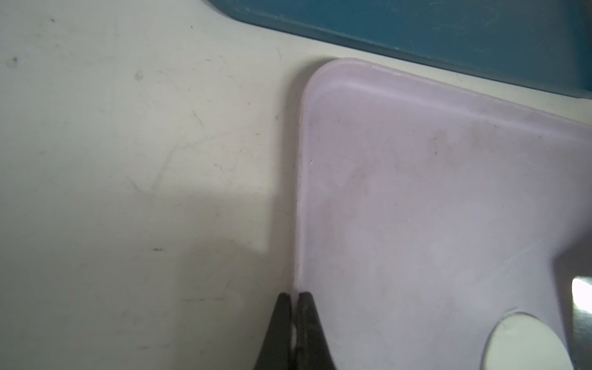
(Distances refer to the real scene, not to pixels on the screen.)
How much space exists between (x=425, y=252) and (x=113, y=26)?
0.604 feet

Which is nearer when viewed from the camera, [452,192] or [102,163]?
[102,163]

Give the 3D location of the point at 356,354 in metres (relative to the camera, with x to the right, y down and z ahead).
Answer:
(0.029, 0.075, 0.104)

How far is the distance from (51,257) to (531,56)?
1.077 ft

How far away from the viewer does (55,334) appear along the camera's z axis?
2.96 inches

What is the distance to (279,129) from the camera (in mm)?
107

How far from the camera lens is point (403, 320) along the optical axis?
112 millimetres

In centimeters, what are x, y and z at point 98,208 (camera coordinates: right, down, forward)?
(-7.8, 0.9, 8.3)

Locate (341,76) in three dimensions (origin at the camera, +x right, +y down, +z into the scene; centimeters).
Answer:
(2.5, -5.6, 11.7)

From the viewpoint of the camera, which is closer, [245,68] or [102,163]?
[102,163]

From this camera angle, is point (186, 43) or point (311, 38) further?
point (311, 38)

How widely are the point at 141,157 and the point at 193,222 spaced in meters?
0.034

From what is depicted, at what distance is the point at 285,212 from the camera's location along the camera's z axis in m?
0.105

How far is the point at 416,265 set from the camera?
0.385ft

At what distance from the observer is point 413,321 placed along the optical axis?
11.3 cm

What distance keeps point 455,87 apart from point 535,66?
0.113 metres

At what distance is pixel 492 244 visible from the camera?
0.438ft

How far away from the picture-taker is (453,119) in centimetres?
14.0

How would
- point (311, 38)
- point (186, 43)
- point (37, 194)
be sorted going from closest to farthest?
point (37, 194), point (186, 43), point (311, 38)

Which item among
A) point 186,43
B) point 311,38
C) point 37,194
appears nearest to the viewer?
point 37,194

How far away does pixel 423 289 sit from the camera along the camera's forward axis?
0.117 metres

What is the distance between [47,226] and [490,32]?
0.943ft

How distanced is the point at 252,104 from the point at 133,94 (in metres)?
0.051
